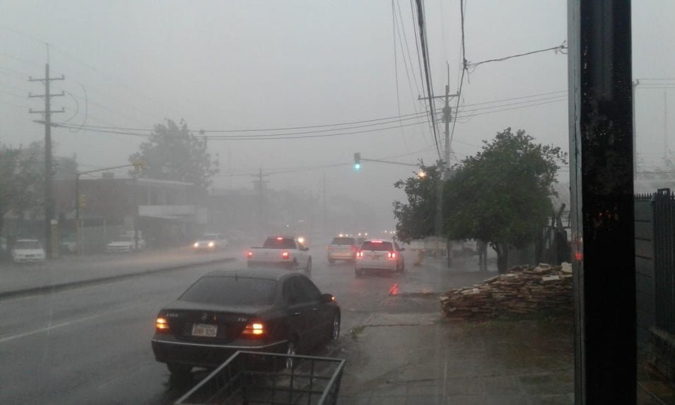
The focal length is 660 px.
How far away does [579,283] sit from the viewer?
3156 millimetres

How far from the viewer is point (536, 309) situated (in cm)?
1216

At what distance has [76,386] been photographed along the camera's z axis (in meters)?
8.02

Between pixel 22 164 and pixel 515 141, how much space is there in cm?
3581

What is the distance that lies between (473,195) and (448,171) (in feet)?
13.9

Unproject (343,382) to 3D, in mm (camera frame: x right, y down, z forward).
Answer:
(80, 2249, 8312)

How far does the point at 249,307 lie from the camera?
27.8 feet

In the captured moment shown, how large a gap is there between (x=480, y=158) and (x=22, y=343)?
54.4 feet

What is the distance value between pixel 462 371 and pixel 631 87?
5.86 m

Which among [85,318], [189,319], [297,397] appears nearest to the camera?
[297,397]

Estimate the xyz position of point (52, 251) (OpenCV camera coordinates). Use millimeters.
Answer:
(-19315, 3307, 45000)

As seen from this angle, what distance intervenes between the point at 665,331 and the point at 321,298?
16.5ft

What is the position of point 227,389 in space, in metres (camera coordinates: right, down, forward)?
(-0.76, 1.29, 4.58)

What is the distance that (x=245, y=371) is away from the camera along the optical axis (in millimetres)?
4680

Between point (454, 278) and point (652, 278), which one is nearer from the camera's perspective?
point (652, 278)

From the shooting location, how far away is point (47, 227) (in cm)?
4053

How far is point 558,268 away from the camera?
13.7 m

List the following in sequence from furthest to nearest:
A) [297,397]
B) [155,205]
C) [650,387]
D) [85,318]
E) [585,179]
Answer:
[155,205] → [85,318] → [650,387] → [297,397] → [585,179]

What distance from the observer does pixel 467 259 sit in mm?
40688

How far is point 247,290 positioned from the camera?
8977 millimetres

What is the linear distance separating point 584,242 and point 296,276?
24.0ft

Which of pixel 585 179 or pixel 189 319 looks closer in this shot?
pixel 585 179

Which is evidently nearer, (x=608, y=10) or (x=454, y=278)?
(x=608, y=10)
